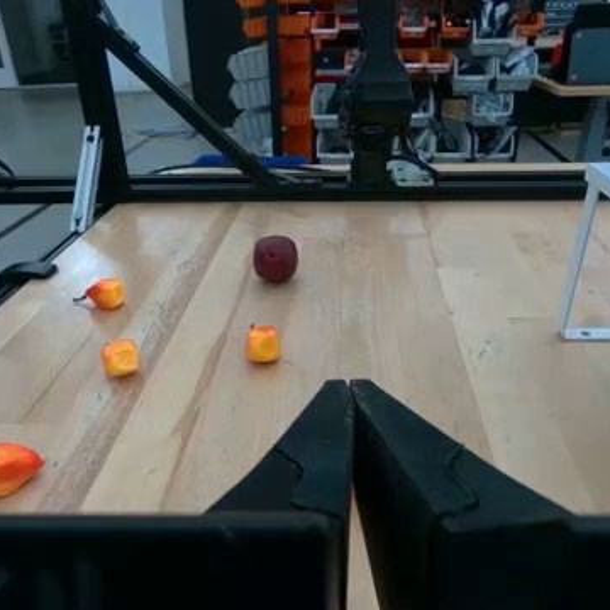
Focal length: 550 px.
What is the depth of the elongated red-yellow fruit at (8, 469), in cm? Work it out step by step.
Physical size: about 2.9 cm
Endpoints: (8, 443), (8, 493)
Size in pixels = 493 - 443 = 50 px
Depth = focal length * physical size / size in pixels = 550 * 2.9 / 50 = 31.9 cm
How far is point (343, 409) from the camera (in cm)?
8.9
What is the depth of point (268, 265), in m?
0.520
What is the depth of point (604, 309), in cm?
46.9
